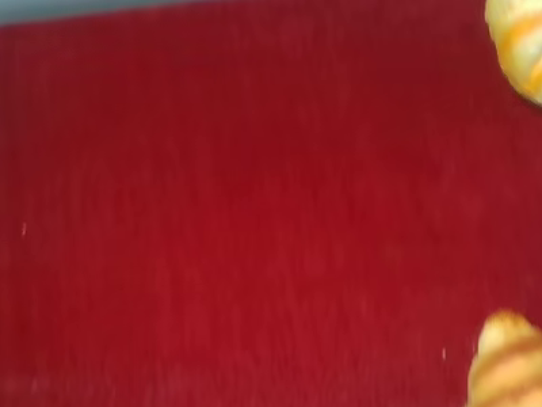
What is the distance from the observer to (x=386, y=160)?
477mm

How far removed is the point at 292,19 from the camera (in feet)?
1.750

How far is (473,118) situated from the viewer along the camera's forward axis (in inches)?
19.34

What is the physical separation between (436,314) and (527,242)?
6.9 centimetres

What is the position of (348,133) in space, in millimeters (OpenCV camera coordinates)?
(46, -41, 487)

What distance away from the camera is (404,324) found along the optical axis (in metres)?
0.423

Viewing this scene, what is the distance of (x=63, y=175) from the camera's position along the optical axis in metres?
0.474

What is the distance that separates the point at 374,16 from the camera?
0.533 meters

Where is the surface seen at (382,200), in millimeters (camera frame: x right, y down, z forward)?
(63, -2, 463)

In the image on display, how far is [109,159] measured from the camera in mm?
479

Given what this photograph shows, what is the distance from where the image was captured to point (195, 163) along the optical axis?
1.566 ft

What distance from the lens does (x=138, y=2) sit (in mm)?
558

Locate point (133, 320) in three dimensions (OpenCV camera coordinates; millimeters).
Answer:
(-71, 61, 425)

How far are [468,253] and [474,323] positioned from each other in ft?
0.136

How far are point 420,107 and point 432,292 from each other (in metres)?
0.122

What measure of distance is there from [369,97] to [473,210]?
0.097m

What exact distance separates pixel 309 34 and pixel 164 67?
9.4 centimetres

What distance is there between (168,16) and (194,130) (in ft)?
0.305
